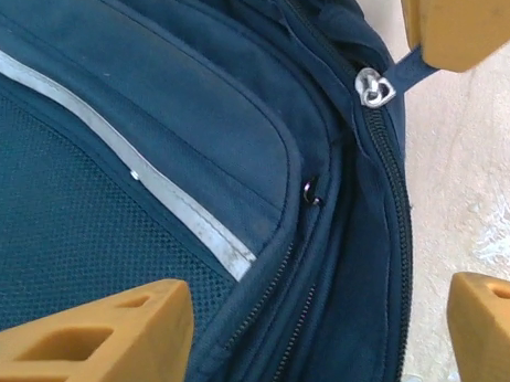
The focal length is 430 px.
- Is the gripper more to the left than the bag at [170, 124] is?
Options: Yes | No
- No
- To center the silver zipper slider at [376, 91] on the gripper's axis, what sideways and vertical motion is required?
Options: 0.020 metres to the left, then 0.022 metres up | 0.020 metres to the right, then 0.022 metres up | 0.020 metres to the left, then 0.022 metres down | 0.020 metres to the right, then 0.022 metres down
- 0.020 metres to the right, then 0.022 metres up
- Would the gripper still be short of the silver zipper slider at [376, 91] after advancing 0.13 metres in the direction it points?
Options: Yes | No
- No
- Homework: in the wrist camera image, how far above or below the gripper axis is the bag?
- 0.003 metres up
